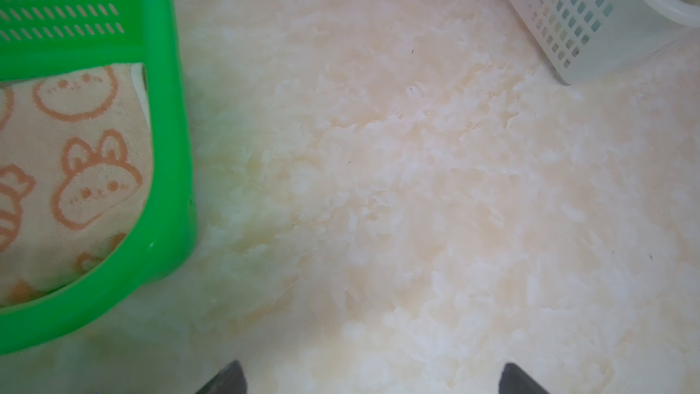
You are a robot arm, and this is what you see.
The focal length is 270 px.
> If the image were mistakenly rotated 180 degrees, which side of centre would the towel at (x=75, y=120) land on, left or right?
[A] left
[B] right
[B] right
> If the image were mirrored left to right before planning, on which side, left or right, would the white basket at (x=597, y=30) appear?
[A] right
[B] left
[B] left
